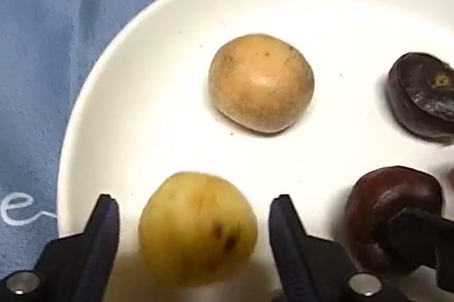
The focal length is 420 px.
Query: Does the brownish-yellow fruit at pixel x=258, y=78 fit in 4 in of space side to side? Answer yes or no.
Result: yes
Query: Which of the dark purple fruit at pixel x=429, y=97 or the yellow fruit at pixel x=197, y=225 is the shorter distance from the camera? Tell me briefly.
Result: It looks like the yellow fruit is nearer.
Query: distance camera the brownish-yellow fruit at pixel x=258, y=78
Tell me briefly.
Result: It's about 6.5 in away.
